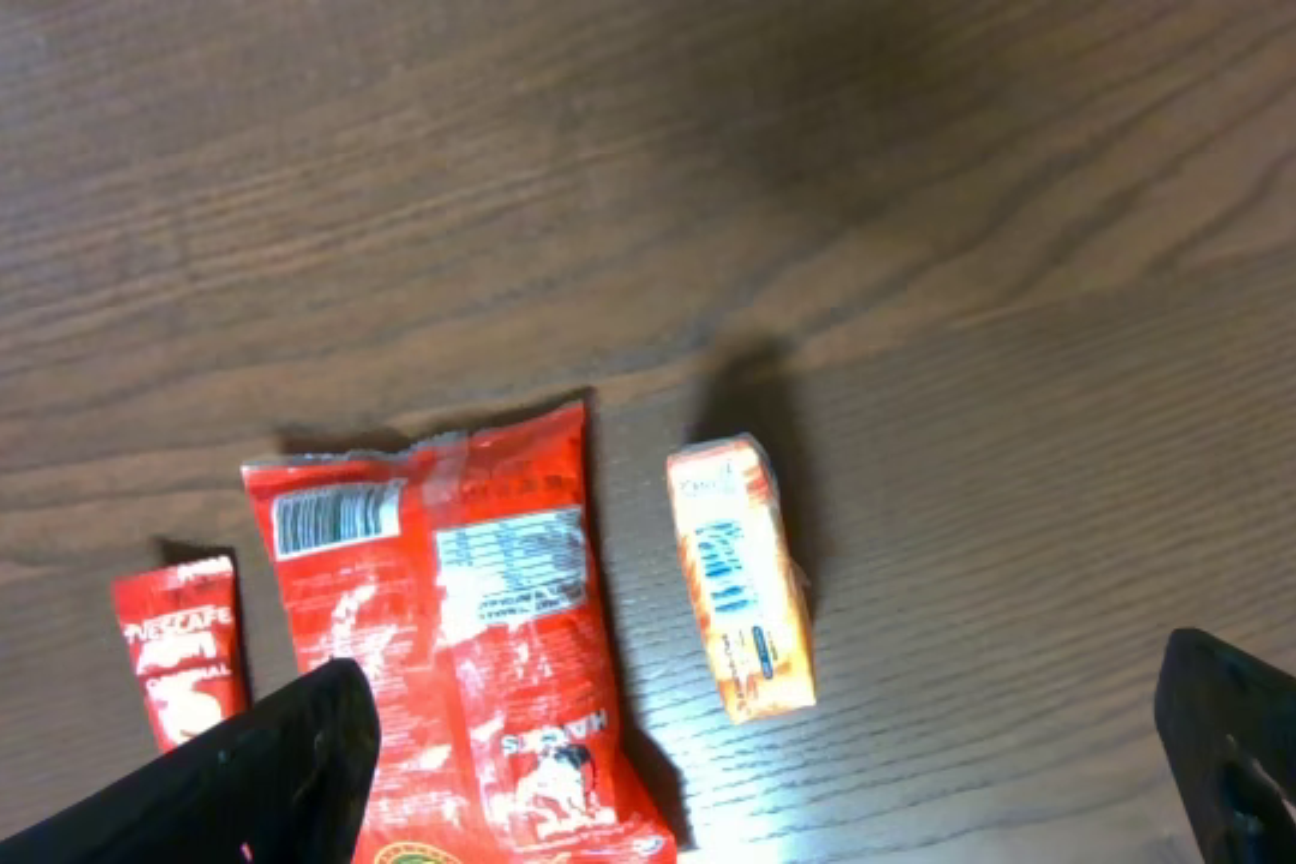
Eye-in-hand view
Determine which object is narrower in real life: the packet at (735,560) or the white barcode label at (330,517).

white barcode label

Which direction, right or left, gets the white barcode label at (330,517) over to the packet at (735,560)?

right

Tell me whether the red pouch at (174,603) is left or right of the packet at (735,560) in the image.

left

